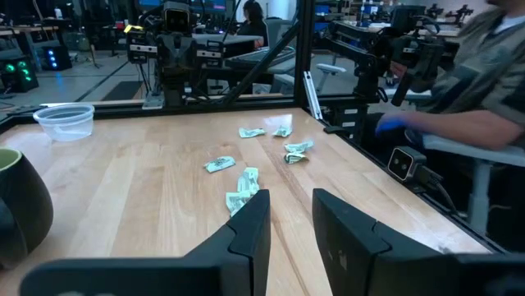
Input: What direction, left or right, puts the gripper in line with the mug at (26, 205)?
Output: I'm going with left.
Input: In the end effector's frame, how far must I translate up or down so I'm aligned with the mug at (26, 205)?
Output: Move the gripper 83 mm down.
